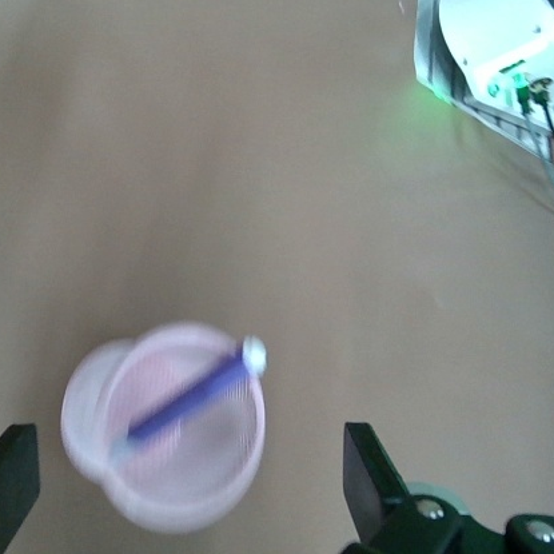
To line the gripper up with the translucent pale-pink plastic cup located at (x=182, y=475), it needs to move 1.1 cm to the left.
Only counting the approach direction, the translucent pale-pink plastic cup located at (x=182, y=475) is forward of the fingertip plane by 8.8 cm.
